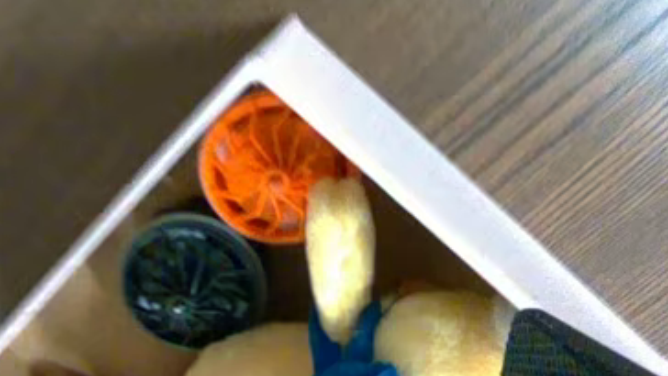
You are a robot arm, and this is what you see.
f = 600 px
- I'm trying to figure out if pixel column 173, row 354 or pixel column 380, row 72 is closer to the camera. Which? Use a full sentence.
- Comparing pixel column 173, row 354 and pixel column 380, row 72, the smaller distance from the camera belongs to pixel column 380, row 72.
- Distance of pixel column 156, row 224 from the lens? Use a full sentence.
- Pixel column 156, row 224 appears at a camera distance of 0.199 m.
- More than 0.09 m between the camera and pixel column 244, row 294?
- yes
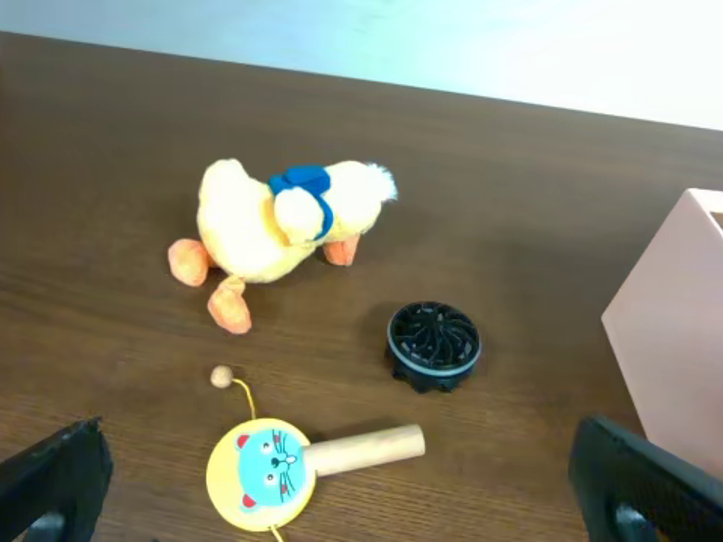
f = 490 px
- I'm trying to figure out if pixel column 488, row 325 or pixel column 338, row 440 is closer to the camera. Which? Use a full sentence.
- Comparing pixel column 488, row 325 and pixel column 338, row 440, the smaller distance from the camera belongs to pixel column 338, row 440.
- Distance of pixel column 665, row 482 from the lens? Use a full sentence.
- Pixel column 665, row 482 appears at a camera distance of 0.071 m.
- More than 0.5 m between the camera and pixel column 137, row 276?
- no
